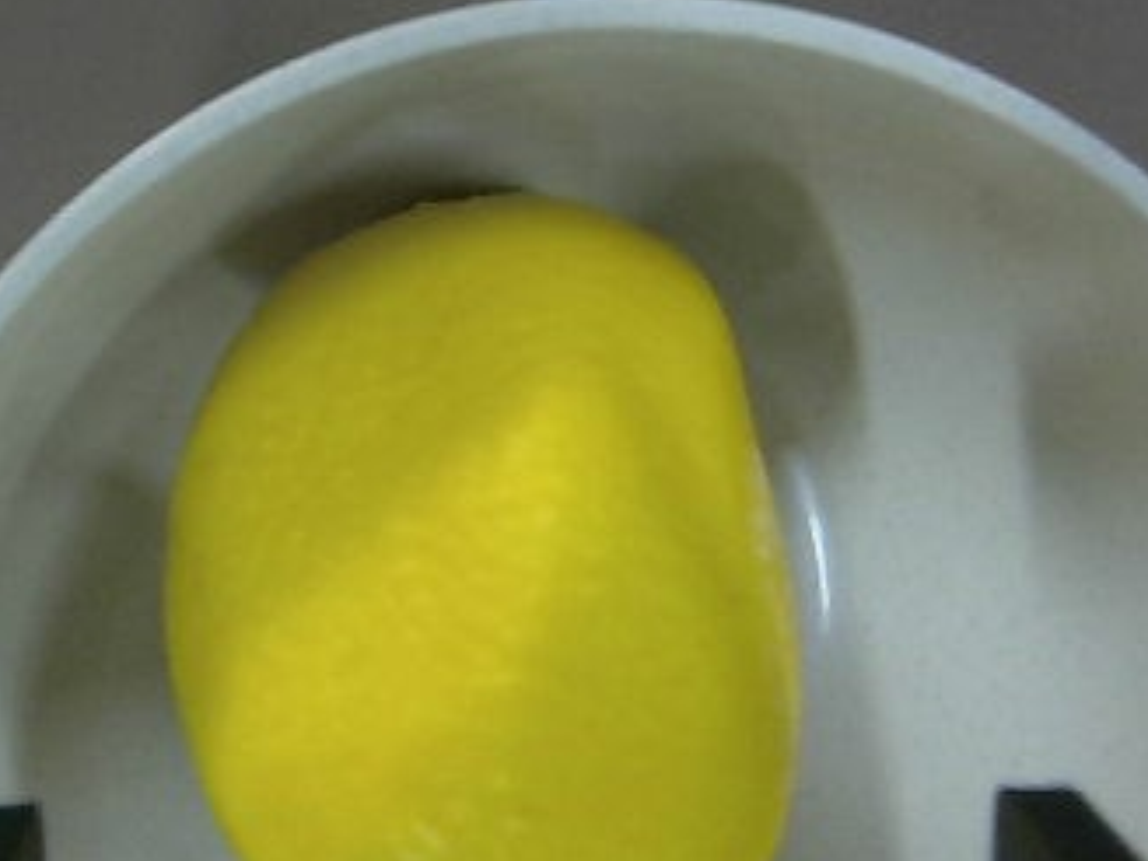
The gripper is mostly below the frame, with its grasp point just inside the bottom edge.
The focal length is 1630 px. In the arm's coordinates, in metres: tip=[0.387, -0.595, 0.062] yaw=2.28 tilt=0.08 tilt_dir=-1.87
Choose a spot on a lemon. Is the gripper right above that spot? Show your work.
Lemon: at (477, 600)
Going straight down, the gripper lands at: (508, 834)
Offset right in the image ≈ -0.002 m
Offset up in the image ≈ 0.023 m
Image right, in the arm's axes = (cos(yaw), sin(yaw)) = (cos(2.28), sin(2.28)) = (-0.651, 0.759)
Image up, in the arm's axes = (-sin(yaw), cos(yaw)) = (-0.759, -0.651)
Move = offset right × image right + offset up × image up = -0.002 × (-0.651, 0.759) + 0.023 × (-0.759, -0.651) = (-0.016, -0.016) m
Goal = tip + move = (0.387, -0.595) + (-0.016, -0.016) = (0.371, -0.611) m
Length of the move = √((-0.016)² + (-0.016)²) = 0.023 m
Lined up (within 0.02 m)? 0.023 ≥ 0.02, so no
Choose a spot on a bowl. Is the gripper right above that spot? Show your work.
Bowl: at (1086, 512)
Going straight down, the gripper lands at: (508, 834)
Offset right in the image ≈ 0.072 m
Offset up in the image ≈ 0.023 m
Image right, in the arm's axes = (cos(yaw), sin(yaw)) = (cos(2.28), sin(2.28)) = (-0.651, 0.759)
Image up, in the arm's axes = (-sin(yaw), cos(yaw)) = (-0.759, -0.651)
Move = offset right × image right + offset up × image up = 0.072 × (-0.651, 0.759) + 0.023 × (-0.759, -0.651) = (-0.064, 0.040) m
Goal = tip + move = (0.387, -0.595) + (-0.064, 0.040) = (0.323, -0.555) m
Length of the move = √((-0.064)² + 0.040²) = 0.075 m
Lined up (within 0.02 m)? 0.075 ≥ 0.02, so no
